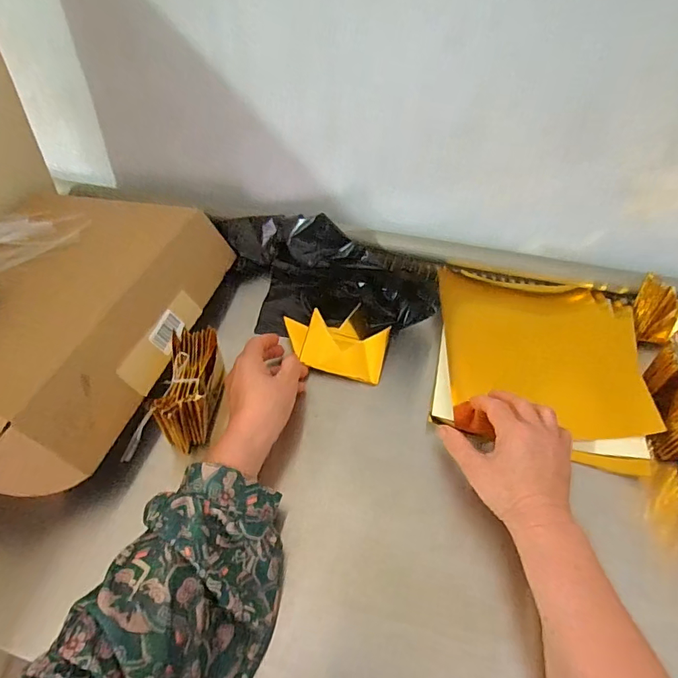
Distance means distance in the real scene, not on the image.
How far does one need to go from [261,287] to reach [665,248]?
54.0cm

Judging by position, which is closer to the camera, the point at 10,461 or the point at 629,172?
the point at 10,461

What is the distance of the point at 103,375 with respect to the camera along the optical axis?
0.436 metres

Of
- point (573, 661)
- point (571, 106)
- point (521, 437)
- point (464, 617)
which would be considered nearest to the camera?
point (573, 661)

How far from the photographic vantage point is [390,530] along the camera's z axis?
1.360 ft

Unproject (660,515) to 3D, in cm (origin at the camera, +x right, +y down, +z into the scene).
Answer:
(32.9, 18.1, 46.6)

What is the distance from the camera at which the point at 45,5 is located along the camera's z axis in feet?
1.958

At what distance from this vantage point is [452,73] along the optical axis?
0.523m

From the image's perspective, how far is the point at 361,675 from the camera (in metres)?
0.346

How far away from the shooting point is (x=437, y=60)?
521 mm

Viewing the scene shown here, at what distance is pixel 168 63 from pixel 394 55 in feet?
1.034

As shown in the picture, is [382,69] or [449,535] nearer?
[449,535]

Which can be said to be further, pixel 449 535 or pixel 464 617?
pixel 449 535

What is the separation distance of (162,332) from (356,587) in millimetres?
332

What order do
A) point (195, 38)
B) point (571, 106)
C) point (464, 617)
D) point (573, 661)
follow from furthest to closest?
point (195, 38), point (571, 106), point (464, 617), point (573, 661)

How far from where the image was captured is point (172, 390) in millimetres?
454

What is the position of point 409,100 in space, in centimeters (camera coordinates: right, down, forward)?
(8.6, -29.3, 55.9)

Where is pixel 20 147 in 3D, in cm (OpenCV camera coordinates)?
(-43.9, -26.5, 62.8)

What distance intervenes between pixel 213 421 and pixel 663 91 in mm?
608

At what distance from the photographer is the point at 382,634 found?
0.361m

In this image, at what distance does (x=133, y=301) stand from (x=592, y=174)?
1.854 feet

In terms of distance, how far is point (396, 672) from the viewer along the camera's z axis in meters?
0.346

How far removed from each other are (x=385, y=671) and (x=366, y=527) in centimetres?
10.7
